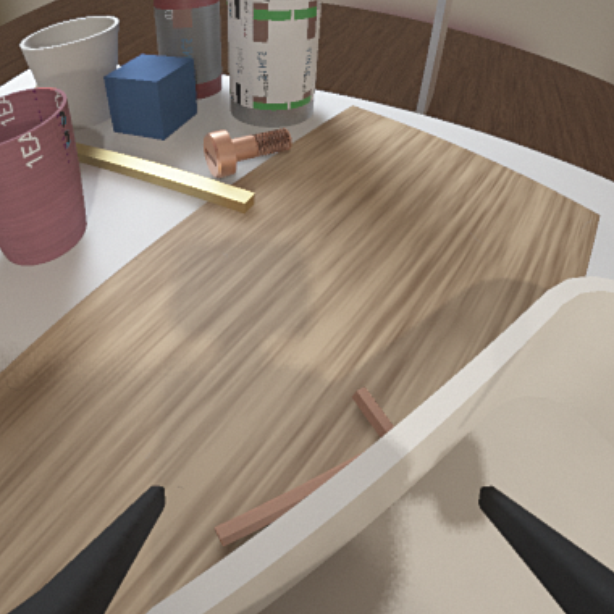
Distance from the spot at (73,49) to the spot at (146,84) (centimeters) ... 7
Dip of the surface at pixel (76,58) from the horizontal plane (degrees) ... 81
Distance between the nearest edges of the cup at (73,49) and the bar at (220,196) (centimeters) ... 3
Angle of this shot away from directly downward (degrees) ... 42
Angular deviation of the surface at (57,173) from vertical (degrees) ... 4
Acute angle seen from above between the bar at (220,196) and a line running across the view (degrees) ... 27
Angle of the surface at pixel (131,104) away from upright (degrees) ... 0
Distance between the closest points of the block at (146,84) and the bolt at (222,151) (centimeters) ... 5
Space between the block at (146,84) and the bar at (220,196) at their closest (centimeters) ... 3
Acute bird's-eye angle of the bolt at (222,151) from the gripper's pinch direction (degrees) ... 28
